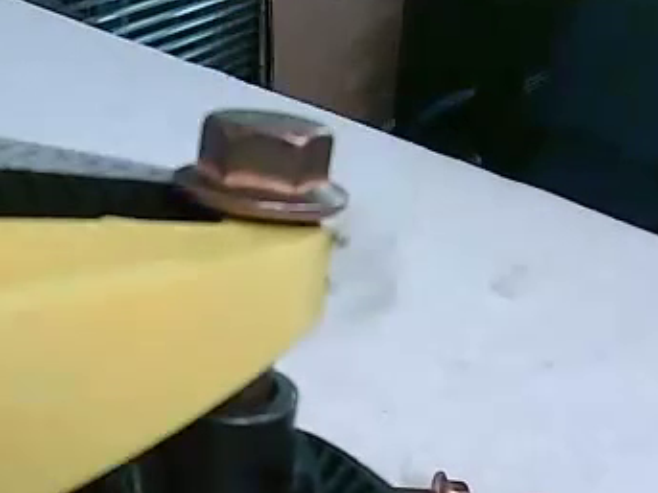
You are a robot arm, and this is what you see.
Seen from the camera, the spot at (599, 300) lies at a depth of 38.3 cm.
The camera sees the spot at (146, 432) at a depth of 7.6 cm.
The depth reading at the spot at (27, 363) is 6.6 cm.
